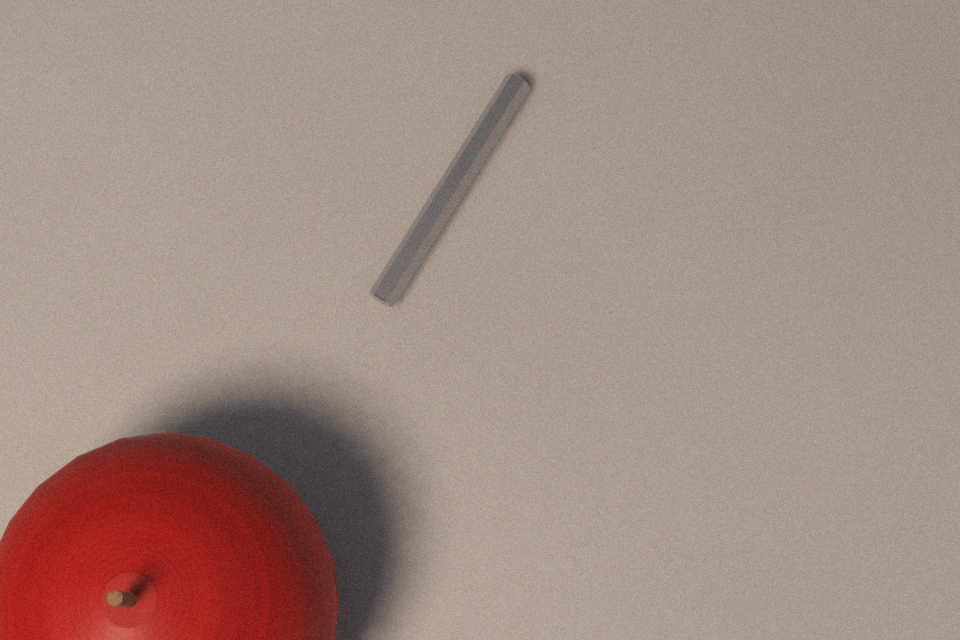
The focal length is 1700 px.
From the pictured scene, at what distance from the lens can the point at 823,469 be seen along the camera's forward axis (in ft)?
1.097

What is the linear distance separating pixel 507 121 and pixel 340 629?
0.107m

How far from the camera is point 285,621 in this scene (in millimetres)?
284

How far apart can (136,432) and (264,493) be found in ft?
0.185

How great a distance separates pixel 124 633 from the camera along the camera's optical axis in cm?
27.4

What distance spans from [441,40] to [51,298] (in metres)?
0.096

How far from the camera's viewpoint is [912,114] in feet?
1.145

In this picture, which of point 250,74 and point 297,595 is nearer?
point 297,595

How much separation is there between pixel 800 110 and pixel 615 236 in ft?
0.153

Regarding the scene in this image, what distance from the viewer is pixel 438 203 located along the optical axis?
1.120 feet

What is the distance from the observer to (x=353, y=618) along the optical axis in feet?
1.083

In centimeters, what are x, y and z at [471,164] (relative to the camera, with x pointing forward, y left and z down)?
(34.3, 0.2, -3.1)

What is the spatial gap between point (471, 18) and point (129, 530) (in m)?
0.136

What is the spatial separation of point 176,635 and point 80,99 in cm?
12.9

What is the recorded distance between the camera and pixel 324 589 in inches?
11.61

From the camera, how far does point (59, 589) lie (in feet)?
0.909

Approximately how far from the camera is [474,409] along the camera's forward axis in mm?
338

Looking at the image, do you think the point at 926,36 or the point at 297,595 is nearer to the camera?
the point at 297,595

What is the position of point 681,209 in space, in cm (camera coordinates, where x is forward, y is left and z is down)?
(34.6, -4.1, -2.3)

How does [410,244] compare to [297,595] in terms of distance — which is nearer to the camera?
[297,595]

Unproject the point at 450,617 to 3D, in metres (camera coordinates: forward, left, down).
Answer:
(0.330, 0.006, 0.058)
